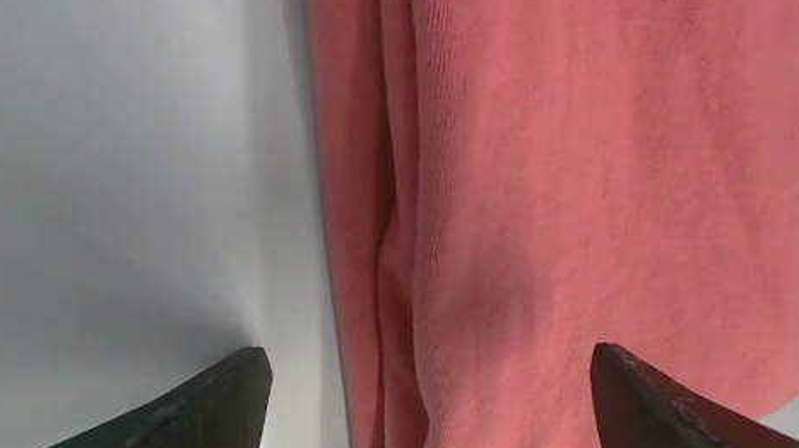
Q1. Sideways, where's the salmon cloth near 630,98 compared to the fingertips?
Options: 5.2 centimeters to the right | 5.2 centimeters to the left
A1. 5.2 centimeters to the right

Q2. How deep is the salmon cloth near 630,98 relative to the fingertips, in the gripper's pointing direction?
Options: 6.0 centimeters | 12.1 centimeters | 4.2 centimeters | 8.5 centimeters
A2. 6.0 centimeters

